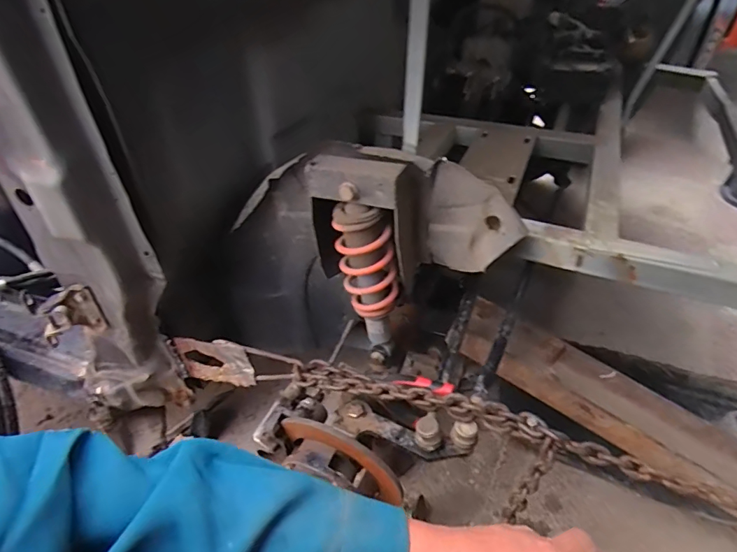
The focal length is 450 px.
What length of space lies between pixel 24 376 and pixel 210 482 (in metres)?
0.759

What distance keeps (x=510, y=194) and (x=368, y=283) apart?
24.5 centimetres

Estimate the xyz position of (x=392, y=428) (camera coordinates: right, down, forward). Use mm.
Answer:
(34, 217, 641)

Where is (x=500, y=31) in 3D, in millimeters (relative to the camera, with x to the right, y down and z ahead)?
(331, -614, 1134)

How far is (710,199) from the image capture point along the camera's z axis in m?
1.677

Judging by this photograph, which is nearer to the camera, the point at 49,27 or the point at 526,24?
the point at 49,27

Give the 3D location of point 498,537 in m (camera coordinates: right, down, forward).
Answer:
(0.100, 0.201, 0.346)

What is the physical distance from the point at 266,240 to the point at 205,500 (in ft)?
1.686

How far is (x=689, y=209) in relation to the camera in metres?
1.631

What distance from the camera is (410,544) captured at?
0.322 metres

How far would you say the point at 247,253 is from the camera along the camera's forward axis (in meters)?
0.777

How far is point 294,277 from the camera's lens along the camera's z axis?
2.649 feet

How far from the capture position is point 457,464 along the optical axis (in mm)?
932

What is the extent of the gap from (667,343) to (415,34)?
1.067m

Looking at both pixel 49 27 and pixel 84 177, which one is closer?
pixel 49 27

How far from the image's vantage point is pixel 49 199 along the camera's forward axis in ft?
1.662

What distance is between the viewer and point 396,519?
32.7 cm

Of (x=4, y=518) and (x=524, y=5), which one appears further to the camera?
(x=524, y=5)

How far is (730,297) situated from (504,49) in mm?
733

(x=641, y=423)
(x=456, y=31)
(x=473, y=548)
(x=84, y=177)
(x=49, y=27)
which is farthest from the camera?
(x=456, y=31)

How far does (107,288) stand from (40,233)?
0.105 meters

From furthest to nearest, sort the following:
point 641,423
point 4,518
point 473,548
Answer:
point 641,423 → point 473,548 → point 4,518

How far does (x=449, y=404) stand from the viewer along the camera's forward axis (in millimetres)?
590
